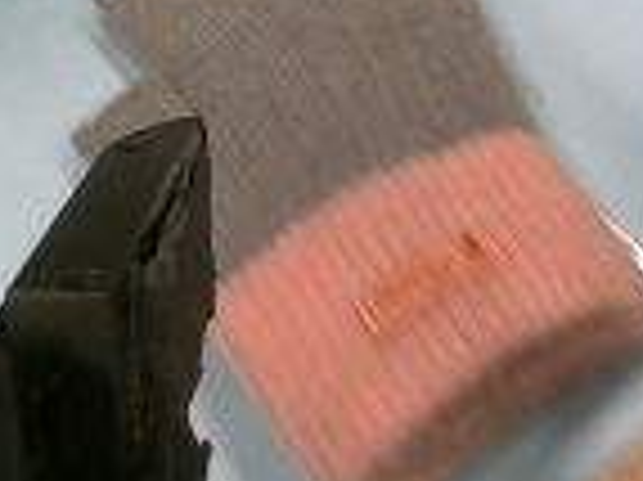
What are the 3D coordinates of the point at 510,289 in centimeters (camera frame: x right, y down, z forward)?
(3.8, 1.0, 19.7)

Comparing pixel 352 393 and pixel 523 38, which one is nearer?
pixel 352 393

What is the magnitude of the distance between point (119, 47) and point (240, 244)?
0.265 feet

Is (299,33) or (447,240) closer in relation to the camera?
(447,240)

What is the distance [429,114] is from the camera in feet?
0.757

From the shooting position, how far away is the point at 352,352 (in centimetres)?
19.6

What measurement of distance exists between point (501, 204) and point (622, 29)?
3.47 inches

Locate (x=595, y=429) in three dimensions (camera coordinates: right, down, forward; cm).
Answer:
(4.0, 2.7, 14.6)

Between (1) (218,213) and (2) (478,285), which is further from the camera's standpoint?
(1) (218,213)

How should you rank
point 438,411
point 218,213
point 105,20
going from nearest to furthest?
point 438,411
point 218,213
point 105,20

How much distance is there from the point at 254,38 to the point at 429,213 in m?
0.074

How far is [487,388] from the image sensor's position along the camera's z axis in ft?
0.627

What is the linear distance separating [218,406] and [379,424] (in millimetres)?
60

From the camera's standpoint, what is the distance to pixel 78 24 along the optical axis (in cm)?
27.6

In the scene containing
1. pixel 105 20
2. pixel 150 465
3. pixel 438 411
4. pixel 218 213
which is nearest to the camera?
pixel 150 465

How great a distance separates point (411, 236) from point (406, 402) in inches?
1.40

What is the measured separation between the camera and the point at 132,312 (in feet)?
0.239

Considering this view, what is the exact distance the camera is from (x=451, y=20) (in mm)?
243

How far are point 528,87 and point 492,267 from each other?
3.09 inches

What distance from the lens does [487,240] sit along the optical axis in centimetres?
20.3

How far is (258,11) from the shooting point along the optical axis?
25.0cm

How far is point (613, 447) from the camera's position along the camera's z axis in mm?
145

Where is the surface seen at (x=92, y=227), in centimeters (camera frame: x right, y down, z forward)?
(-1.8, -0.1, 8.0)
